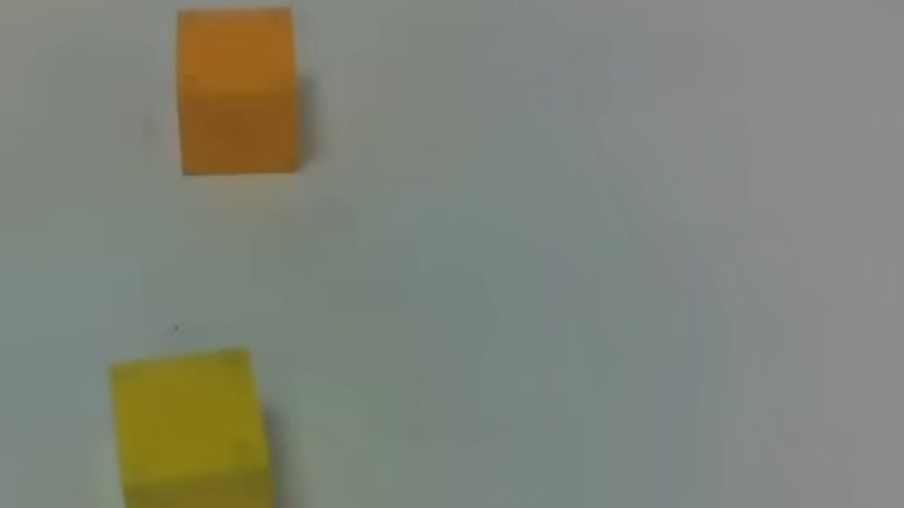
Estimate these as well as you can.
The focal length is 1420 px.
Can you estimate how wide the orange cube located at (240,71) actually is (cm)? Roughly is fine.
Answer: 4
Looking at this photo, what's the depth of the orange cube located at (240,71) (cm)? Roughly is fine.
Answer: 47
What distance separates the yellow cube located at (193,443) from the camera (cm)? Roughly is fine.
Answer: 38
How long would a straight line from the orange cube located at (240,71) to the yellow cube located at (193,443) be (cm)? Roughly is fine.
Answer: 15
